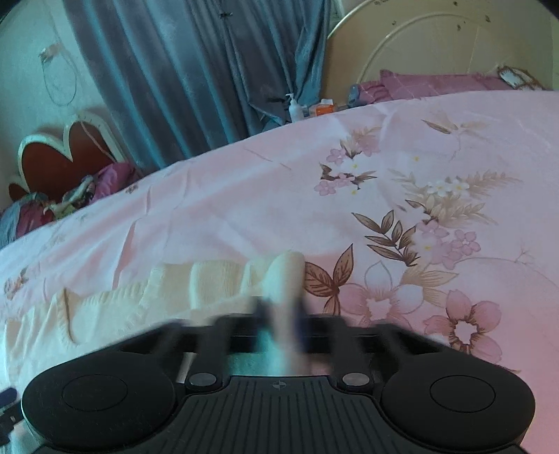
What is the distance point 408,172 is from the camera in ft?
0.68

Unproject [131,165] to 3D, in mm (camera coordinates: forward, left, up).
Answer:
(1386, 925, 477)

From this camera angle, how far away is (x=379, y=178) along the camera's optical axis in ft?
0.70

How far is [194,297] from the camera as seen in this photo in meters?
0.17

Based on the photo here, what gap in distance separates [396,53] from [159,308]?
151.9 cm

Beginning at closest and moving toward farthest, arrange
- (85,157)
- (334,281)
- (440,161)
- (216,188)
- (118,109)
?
(334,281)
(440,161)
(216,188)
(118,109)
(85,157)

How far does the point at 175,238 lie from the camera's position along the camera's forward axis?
231 mm

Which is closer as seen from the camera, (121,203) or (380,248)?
(380,248)

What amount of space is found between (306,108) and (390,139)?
3.438 ft

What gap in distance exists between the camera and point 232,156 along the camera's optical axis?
0.982 ft

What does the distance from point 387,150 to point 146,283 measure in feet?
0.85

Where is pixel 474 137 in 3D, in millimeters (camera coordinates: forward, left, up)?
(215, -219, 118)

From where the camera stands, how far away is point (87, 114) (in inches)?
43.86

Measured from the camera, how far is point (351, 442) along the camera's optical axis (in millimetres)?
38

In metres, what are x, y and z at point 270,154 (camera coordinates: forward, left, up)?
(0.279, 0.010, 0.098)

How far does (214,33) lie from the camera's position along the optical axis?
0.91 metres

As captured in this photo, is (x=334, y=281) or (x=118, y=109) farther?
(x=118, y=109)

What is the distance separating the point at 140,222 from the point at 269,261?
17.6 centimetres

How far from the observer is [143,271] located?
214 millimetres

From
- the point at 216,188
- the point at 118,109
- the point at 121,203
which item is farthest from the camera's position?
the point at 118,109

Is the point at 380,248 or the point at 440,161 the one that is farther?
the point at 440,161

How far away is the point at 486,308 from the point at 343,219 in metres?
0.12

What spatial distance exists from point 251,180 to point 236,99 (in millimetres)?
1144
